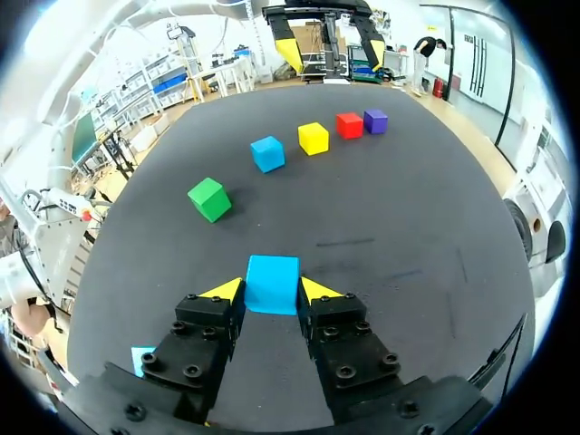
Along the camera's viewing axis, the small solid blue cube at pixel [273, 278] is 10.1 centimetres out.
In reality, the small solid blue cube at pixel [273, 278] is 2.9 centimetres wide.
The green cube at pixel [209, 198] is at a depth of 17.8 centimetres.
